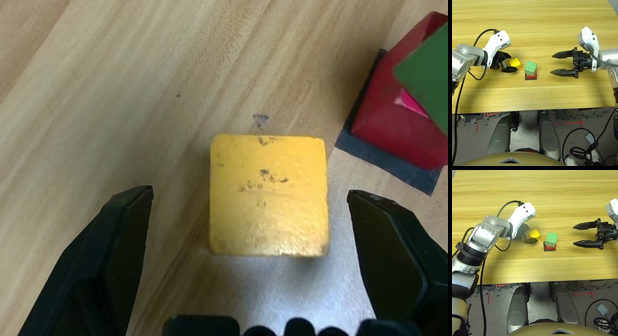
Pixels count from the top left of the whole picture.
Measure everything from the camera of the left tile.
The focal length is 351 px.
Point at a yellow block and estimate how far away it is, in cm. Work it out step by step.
Location: (270, 194)
Edge pixels: (268, 255), (270, 134)
Size in pixels = √((270 − 268)² + (255 − 134)²) = 121 px
True size ≈ 3.9 cm
Distance = focal length × true size ÷ size in pixels = 351 × 3.9 ÷ 121 = 11.3 cm
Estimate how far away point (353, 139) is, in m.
0.156
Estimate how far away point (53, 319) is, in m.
0.065
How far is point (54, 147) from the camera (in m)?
0.149
